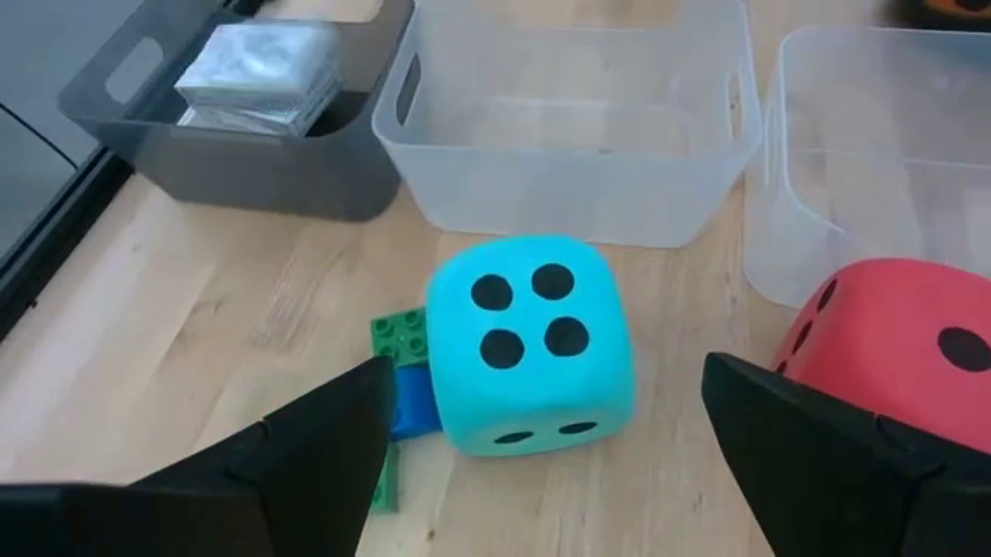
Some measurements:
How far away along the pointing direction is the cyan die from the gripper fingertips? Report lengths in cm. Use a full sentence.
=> Along where the gripper points, the separation between its tips and the cyan die is 7.4 centimetres.
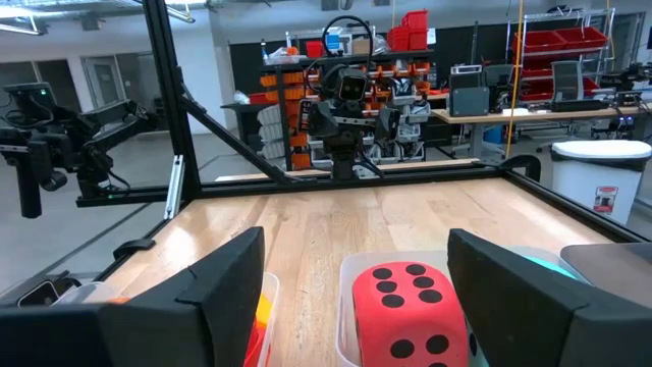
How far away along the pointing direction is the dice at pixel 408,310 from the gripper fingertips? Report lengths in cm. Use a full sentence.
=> Along where the gripper points, the separation between its tips and the dice at pixel 408,310 is 9.2 centimetres.
